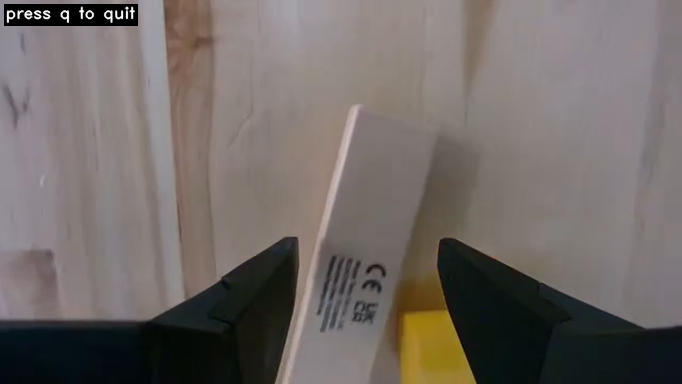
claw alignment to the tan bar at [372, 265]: left: 0.0 inches and down: 0.3 inches
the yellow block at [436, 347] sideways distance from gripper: right: 0.8 inches
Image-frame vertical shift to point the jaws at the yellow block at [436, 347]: down
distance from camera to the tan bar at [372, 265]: 4.6 inches
